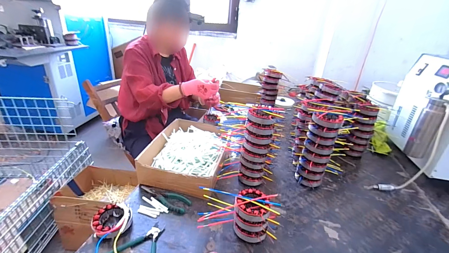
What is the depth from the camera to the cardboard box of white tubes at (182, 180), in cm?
79.1
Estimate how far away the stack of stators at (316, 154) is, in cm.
71.2
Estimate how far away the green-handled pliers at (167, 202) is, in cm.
63.8
